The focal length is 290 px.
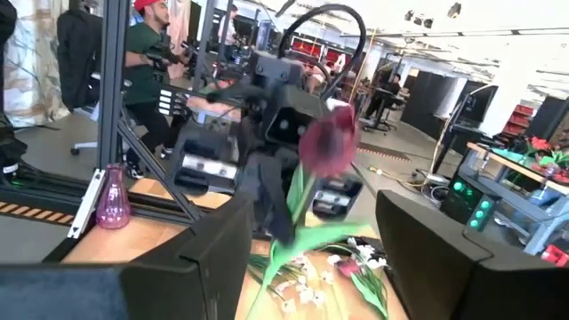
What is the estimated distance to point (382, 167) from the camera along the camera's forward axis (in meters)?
4.31

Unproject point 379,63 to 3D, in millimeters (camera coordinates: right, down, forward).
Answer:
(1735, -1697, 5184)

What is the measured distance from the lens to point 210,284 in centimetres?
6.3

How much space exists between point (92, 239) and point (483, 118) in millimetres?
4326

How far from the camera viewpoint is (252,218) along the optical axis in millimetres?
107

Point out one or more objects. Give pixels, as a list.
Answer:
- person (148, 62)

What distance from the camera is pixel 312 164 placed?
0.17 m

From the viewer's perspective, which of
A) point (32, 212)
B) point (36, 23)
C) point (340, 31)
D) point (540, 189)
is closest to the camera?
point (32, 212)

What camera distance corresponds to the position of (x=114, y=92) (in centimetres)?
59.4

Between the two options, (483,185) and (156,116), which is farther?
(483,185)

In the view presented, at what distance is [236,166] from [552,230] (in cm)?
347.7

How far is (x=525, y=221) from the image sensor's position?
2817mm

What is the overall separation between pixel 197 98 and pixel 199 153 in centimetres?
183.2

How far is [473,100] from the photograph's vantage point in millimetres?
3638

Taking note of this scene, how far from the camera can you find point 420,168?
4.58 meters

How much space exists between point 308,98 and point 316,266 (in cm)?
55.2

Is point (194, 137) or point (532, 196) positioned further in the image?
point (532, 196)

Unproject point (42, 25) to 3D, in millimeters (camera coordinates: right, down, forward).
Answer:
(-2053, -1126, 2434)
